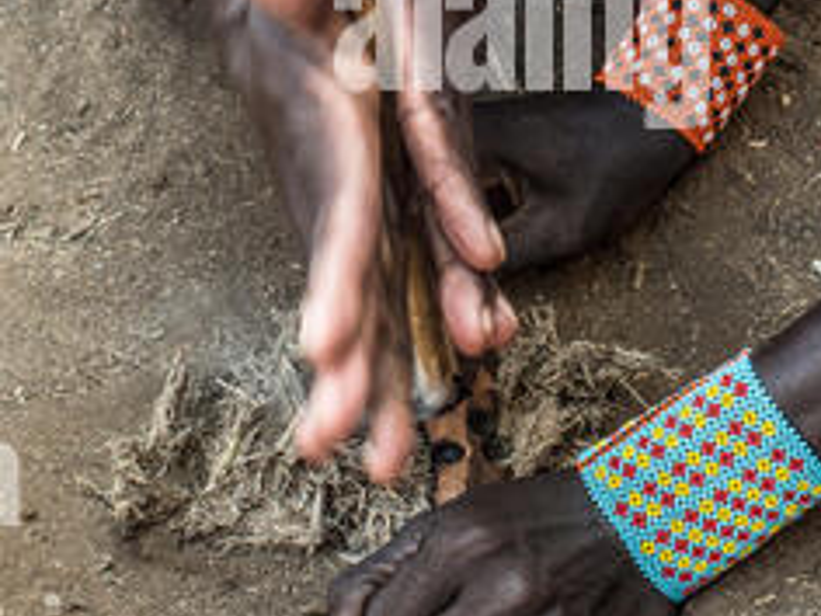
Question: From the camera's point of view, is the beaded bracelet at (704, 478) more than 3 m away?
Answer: Nope

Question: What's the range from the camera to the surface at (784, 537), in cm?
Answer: Maybe 133.2 cm.

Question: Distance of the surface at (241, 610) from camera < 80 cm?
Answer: Nope

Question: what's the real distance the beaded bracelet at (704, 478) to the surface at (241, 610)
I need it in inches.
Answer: About 8.2 in.

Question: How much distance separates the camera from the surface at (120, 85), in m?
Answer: The surface at (120, 85) sits about 1.562 m away.

